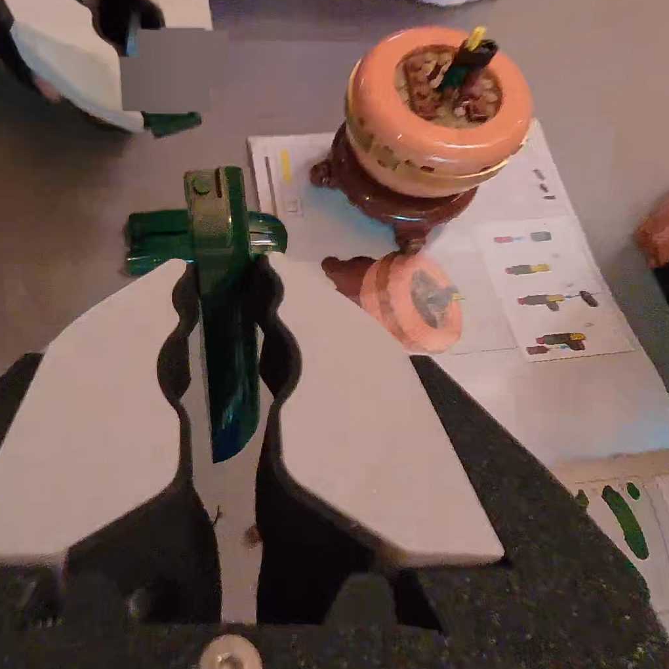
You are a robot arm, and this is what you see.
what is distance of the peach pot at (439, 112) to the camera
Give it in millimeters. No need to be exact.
236mm.
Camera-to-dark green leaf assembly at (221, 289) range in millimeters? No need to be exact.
131mm.
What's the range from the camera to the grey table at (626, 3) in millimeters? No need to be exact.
396mm.
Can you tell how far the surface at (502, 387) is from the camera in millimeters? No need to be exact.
274mm.
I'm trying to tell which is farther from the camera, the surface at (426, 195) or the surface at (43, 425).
The surface at (426, 195).
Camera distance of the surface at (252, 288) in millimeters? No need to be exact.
135mm.
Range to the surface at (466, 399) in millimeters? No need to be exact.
91mm.
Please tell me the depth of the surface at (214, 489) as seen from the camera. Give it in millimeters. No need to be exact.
231mm.
